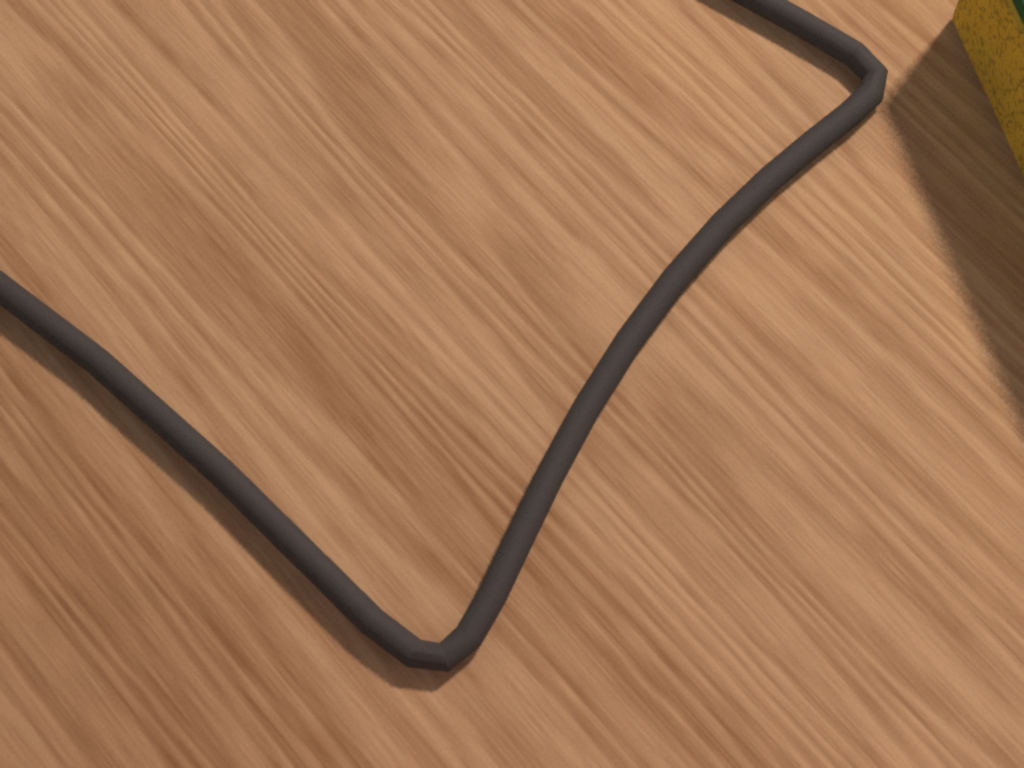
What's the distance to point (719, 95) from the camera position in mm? 450 millimeters
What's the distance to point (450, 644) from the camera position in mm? 389 millimeters
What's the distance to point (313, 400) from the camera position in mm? 418 millimeters
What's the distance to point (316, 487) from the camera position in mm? 410 millimeters
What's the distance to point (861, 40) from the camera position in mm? 457 millimeters
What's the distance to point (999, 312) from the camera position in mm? 428 millimeters
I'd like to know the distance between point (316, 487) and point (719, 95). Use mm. 132 millimeters
